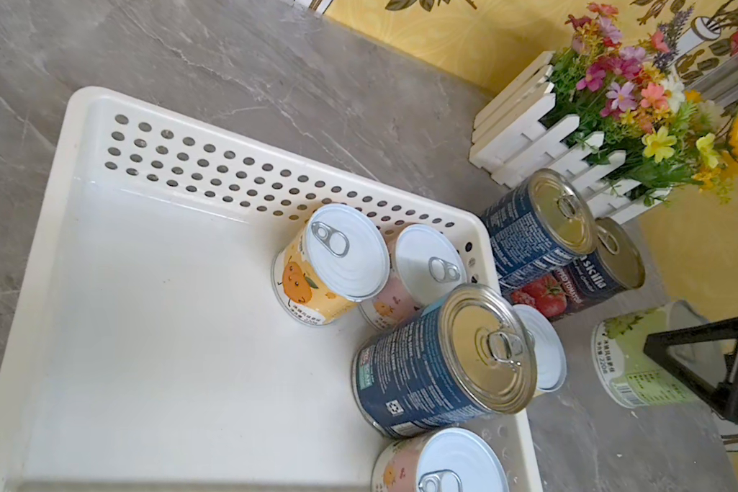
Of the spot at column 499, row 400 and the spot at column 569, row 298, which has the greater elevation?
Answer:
spot at column 499, row 400
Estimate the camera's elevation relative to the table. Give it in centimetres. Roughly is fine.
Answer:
33
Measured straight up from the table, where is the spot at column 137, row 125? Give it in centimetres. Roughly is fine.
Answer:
7
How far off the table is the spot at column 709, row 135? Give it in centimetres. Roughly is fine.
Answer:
19
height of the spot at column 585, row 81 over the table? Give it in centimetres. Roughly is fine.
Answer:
14
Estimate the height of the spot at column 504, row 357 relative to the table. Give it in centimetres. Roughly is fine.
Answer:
11
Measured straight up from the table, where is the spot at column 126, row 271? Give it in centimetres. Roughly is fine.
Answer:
0
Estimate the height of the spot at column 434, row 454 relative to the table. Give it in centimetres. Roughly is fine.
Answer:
7
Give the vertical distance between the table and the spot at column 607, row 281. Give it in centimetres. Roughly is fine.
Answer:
10
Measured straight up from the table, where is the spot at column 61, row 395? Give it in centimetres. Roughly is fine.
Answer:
0
